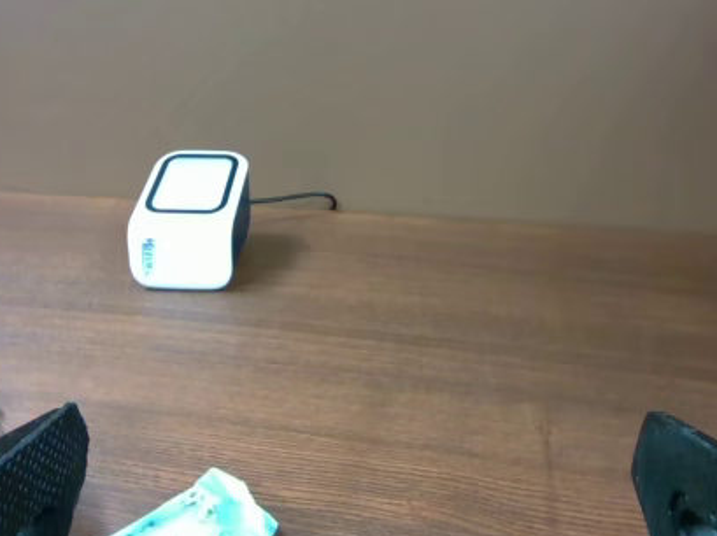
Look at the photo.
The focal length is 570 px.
(1) Relative to the white barcode scanner, is the camera's pointing error a rightward one?
Solution: yes
(2) Would nudging the camera leftward bring the white barcode scanner closer to the middle of the view?
Solution: yes
